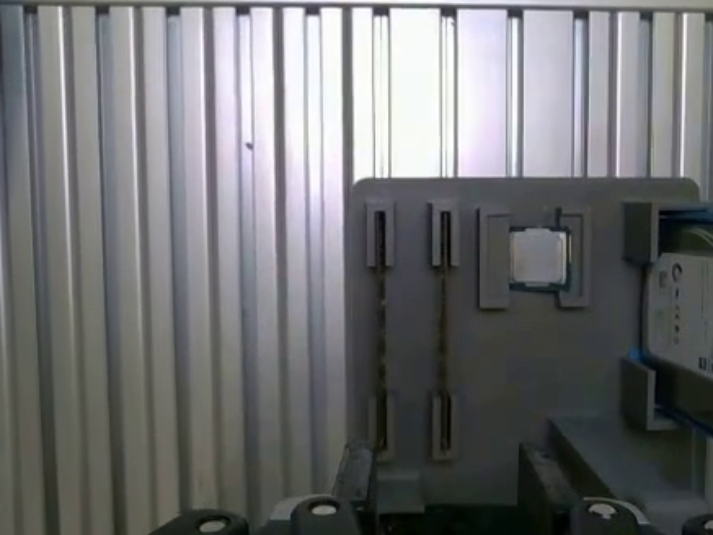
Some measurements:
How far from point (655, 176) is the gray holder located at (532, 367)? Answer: 136 millimetres
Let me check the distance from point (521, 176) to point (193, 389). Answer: 231 millimetres
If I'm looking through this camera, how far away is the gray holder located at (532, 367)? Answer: 377 millimetres
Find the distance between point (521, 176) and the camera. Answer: 374 millimetres
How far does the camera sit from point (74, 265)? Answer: 387 millimetres
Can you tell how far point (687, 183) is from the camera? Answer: 368 millimetres
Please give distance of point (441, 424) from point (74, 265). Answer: 232 millimetres
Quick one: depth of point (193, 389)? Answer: 390 millimetres
